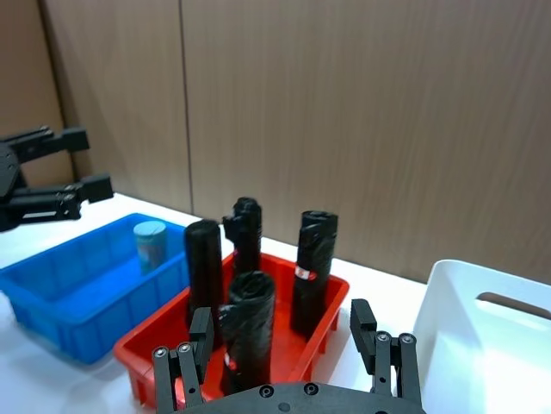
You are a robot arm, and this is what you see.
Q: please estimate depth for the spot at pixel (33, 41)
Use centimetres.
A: about 75.0 centimeters
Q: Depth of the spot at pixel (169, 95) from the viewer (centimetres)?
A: about 68.5 centimeters
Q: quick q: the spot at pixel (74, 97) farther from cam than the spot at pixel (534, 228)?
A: yes
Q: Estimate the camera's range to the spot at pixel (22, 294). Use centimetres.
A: about 40.0 centimeters
